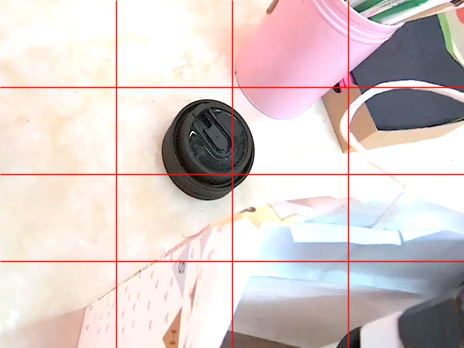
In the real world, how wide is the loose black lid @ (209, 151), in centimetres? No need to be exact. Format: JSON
{"value_cm": 9}
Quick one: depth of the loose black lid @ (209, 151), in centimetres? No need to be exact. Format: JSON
{"value_cm": 38}
